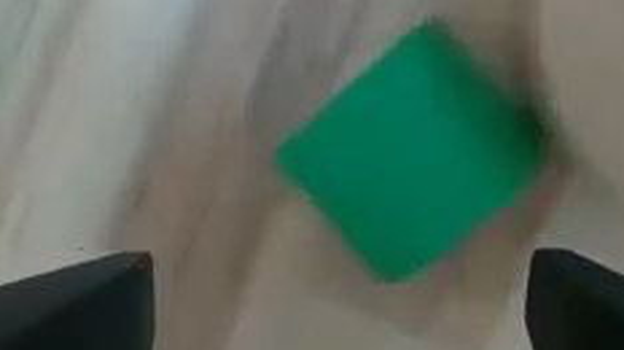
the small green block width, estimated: 3.6 cm
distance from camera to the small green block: 14.0 cm
